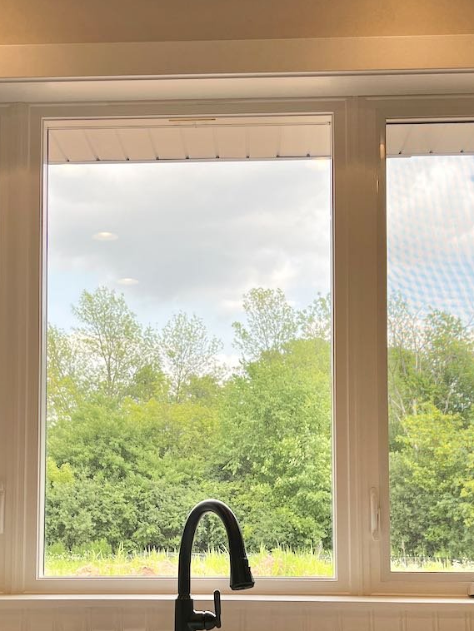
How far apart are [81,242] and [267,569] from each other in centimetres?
103

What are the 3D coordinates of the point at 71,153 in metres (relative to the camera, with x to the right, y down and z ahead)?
(-0.46, -0.45, 2.36)

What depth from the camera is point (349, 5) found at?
2231mm

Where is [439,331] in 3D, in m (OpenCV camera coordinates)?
(0.54, 0.05, 2.21)

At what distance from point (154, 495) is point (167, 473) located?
7 cm

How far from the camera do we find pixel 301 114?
91.6 inches

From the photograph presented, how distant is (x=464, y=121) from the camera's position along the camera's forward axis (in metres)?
2.33

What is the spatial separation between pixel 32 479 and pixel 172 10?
1.27 meters

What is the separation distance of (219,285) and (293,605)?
0.88 metres

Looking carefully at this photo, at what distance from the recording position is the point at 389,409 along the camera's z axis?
2163 mm

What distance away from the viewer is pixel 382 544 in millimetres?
2084

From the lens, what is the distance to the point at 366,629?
1.94m

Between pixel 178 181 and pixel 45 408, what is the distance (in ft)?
2.40

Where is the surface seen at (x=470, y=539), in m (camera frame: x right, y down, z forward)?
(0.61, 0.58, 2.09)

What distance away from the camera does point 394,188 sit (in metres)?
2.30

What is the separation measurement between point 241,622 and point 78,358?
32.7 inches

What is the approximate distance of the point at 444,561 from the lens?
208 cm

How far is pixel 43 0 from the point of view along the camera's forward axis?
2.24 m
